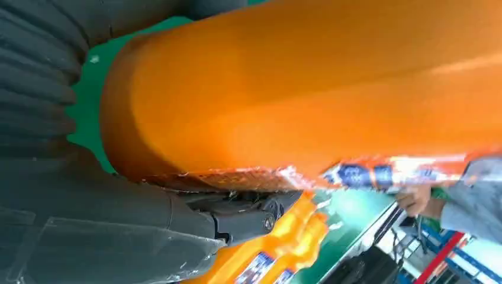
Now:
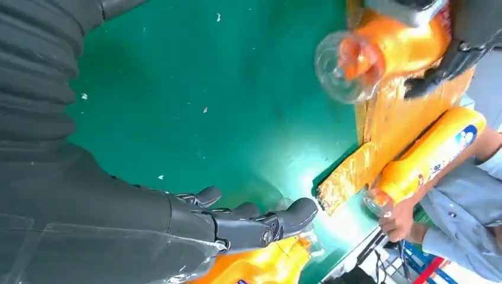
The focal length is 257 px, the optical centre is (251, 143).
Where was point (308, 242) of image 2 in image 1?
[325, 216]
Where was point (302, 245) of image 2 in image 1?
[319, 218]
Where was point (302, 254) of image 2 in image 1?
[321, 226]
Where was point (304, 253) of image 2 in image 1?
[322, 226]
